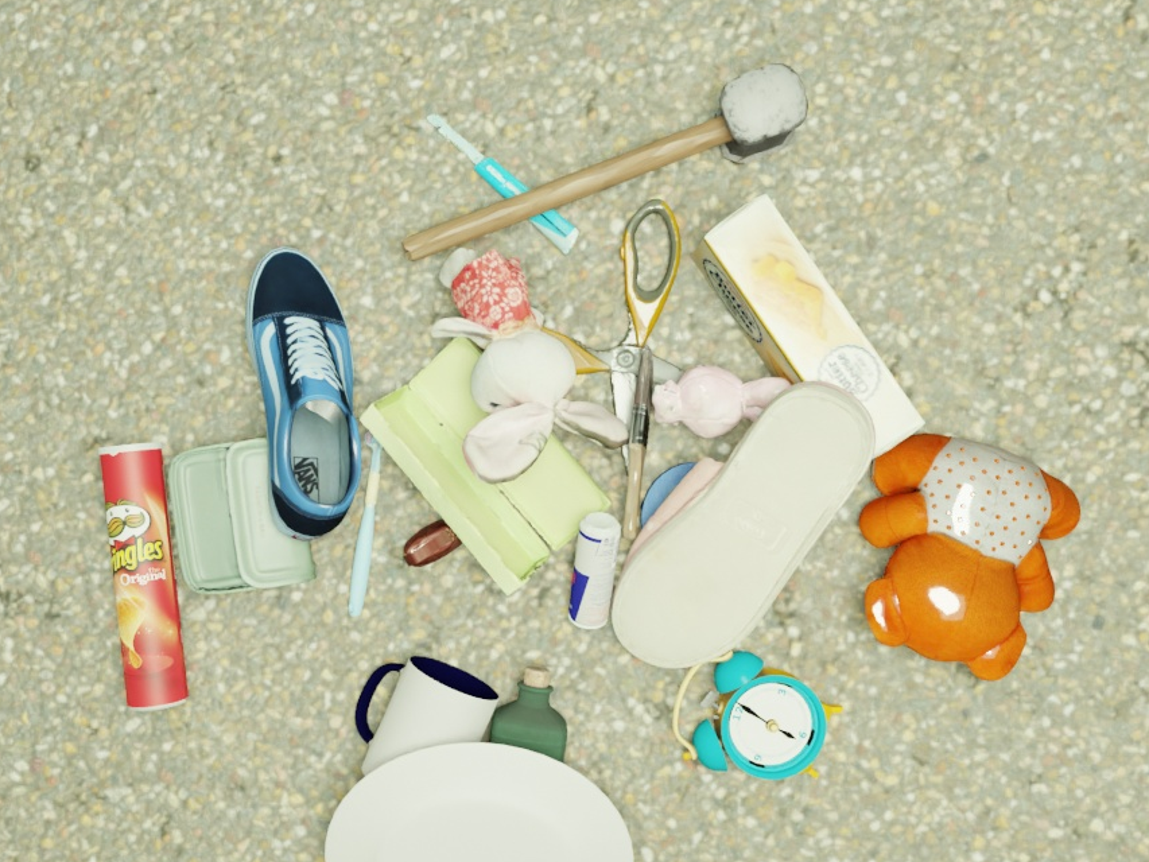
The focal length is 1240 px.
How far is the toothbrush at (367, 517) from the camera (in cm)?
101.8
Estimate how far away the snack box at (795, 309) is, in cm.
94.5
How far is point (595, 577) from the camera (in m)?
0.961
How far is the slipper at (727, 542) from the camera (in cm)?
93.9
